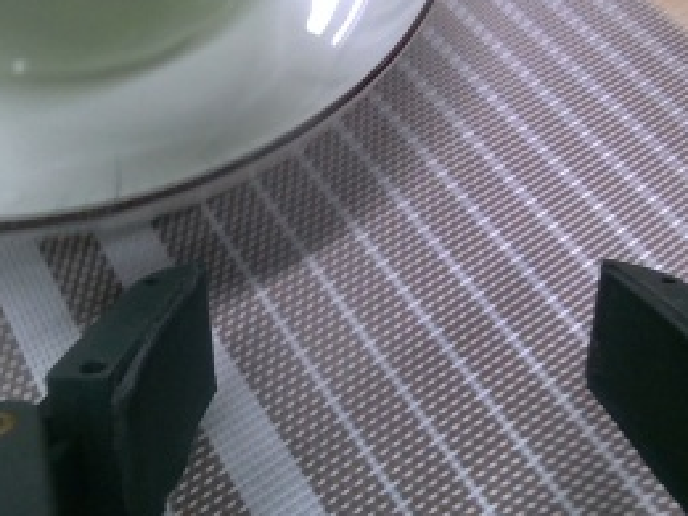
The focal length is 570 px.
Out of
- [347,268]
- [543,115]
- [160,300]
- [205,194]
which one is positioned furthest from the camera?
[543,115]

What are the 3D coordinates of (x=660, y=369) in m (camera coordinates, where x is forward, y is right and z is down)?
(0.077, 0.043, 0.015)

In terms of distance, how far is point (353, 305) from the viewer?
0.394ft

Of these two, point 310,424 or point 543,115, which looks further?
point 543,115

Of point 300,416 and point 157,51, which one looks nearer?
point 300,416

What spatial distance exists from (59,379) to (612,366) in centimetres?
7.8

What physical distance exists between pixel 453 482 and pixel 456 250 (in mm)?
48

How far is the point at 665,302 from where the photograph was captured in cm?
7.9

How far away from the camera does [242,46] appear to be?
0.14m

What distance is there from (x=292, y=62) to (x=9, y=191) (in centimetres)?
6.9

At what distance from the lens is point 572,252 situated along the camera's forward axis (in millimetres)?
128

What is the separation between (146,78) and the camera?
0.14 metres

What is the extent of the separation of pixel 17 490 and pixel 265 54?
11.4 centimetres

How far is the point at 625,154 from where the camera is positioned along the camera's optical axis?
0.14m

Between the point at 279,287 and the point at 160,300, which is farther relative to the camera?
the point at 279,287

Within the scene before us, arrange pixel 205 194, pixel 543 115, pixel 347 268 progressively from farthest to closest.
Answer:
pixel 543 115
pixel 347 268
pixel 205 194

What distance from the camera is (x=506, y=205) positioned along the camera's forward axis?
0.435ft

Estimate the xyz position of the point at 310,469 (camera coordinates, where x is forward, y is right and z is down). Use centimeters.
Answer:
(10.6, -0.6, 3.9)

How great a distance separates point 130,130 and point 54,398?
8.2 centimetres

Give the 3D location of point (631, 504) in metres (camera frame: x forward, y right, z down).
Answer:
(0.106, 0.053, 0.046)

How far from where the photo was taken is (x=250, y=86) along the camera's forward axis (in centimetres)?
13.7

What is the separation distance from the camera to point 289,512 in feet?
0.34
